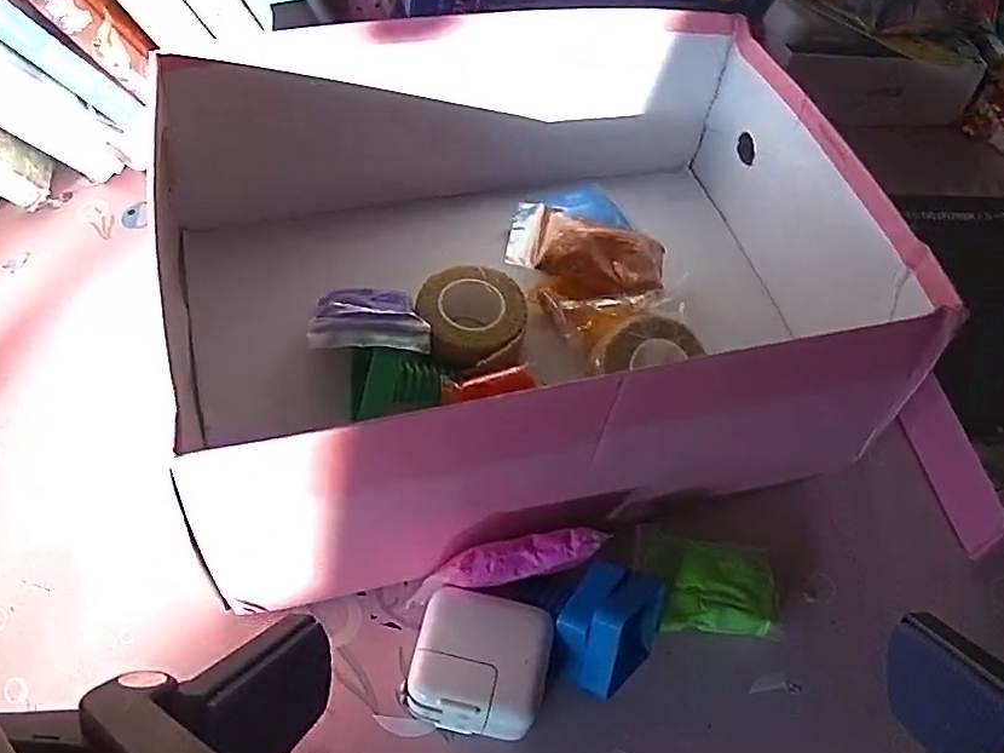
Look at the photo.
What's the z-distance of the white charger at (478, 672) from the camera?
28.9 centimetres or so.
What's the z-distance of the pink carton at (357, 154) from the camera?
40.7 centimetres or so.
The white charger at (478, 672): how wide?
The white charger at (478, 672): about 4.5 centimetres.
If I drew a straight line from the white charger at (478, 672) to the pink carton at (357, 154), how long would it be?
I'd say 25.1 centimetres.
